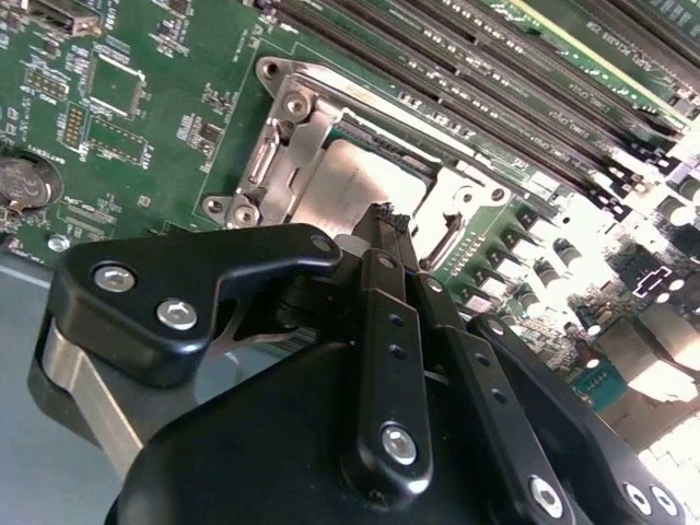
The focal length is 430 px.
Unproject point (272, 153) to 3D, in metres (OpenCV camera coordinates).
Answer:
(-0.027, -0.037, 0.152)

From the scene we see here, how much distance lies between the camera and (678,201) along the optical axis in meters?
0.164

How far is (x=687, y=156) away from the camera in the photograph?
142 mm

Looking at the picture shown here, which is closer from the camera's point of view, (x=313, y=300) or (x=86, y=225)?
(x=313, y=300)

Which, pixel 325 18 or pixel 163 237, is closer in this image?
pixel 163 237

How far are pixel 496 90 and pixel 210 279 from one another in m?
0.115

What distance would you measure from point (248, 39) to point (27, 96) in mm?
81

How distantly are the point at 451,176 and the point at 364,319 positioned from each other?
0.084 meters

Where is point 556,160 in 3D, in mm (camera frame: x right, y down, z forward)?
(75, -36, 156)

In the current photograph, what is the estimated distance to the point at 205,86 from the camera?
5.76 inches

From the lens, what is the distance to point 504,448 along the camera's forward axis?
0.233ft

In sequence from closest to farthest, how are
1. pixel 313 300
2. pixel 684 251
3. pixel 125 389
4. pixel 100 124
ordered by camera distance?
pixel 125 389 < pixel 313 300 < pixel 100 124 < pixel 684 251

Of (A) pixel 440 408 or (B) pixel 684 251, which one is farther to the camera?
(B) pixel 684 251

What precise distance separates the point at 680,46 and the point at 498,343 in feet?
0.381

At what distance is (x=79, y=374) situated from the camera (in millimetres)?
72

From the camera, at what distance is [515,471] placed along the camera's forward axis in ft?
0.221

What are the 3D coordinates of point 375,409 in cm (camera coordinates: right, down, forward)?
(0.4, 2.3, 6.7)

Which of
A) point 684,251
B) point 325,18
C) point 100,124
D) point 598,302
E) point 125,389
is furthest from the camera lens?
point 598,302

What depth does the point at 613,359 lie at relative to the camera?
19.4cm

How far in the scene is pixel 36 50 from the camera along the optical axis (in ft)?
0.461

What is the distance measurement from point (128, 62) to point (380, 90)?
84 mm

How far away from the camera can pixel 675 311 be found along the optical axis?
7.28 inches

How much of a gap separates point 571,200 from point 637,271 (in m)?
0.044
